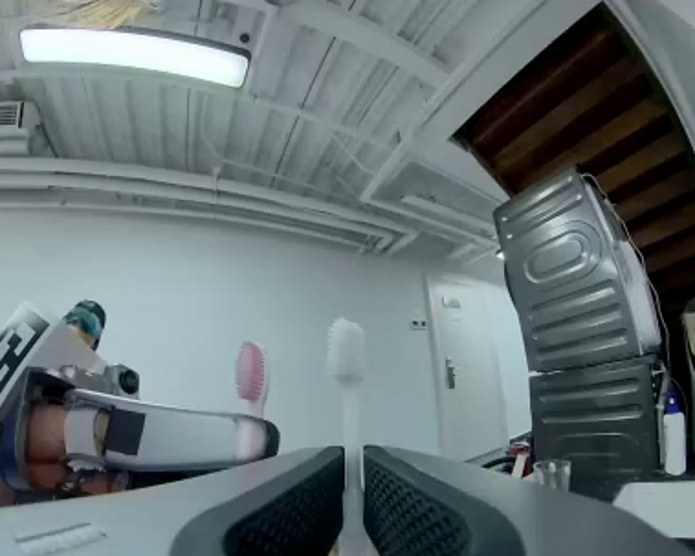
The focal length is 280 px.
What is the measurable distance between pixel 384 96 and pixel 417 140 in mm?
358

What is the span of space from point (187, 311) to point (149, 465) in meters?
2.09

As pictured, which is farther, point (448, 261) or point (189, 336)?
point (448, 261)

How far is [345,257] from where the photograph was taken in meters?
2.63

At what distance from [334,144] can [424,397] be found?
2336 millimetres

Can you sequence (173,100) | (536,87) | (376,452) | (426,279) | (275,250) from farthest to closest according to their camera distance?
(426,279) → (275,250) → (173,100) → (536,87) → (376,452)

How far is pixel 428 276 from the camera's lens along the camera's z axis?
301.0cm

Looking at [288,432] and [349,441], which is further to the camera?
[288,432]

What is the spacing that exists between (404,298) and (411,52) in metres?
2.07

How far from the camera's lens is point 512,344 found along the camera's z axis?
3246 mm

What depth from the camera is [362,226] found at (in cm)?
244.0

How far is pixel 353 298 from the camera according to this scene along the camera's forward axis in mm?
2500

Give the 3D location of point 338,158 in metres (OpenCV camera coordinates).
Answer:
(-0.075, -0.949, 2.139)

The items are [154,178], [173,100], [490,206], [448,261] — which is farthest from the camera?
[448,261]

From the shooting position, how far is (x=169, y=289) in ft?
6.14

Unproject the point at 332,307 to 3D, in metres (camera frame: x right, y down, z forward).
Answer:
(-0.128, 0.254, 2.381)

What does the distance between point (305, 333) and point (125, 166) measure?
1.83 m

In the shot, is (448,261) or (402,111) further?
(448,261)

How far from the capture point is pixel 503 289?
3553 millimetres

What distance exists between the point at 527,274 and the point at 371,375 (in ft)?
5.18

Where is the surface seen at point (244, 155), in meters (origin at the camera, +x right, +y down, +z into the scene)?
(-0.785, -0.952, 2.006)

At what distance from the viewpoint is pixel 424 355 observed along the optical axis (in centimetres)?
260.7

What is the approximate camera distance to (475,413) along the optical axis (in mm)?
2608
